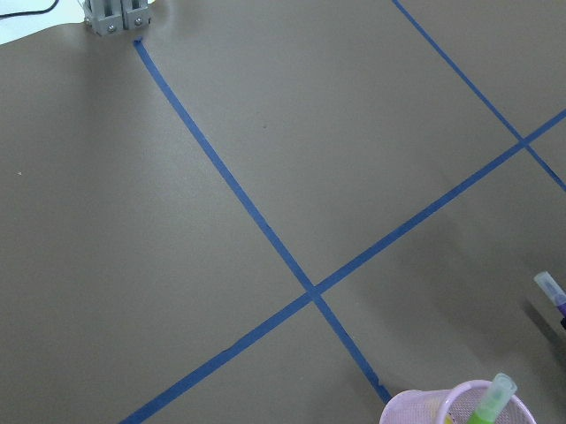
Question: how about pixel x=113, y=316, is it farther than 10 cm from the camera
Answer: yep

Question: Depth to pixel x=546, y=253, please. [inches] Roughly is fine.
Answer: 20 in

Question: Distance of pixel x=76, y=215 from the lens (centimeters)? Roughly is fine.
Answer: 38 cm

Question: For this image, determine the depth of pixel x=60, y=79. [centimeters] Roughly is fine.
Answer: 43 cm

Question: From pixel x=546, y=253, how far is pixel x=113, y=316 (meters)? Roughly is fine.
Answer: 0.49 m

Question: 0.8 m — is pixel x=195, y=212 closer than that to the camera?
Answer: yep

